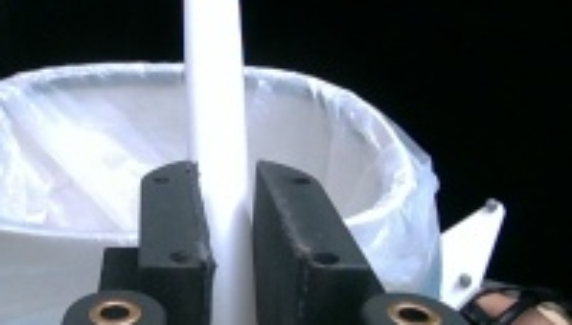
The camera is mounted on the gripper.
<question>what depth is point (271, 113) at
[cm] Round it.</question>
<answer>Approximately 36 centimetres.</answer>
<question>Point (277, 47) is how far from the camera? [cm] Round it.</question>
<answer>144 centimetres.</answer>
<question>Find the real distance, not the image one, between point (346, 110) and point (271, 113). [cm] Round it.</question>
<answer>Approximately 5 centimetres.</answer>
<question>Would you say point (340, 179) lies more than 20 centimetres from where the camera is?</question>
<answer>Yes.</answer>
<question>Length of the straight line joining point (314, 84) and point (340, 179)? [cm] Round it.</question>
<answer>About 6 centimetres.</answer>
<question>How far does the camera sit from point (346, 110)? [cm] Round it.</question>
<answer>Roughly 33 centimetres.</answer>
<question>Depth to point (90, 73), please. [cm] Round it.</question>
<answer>Close to 35 centimetres.</answer>
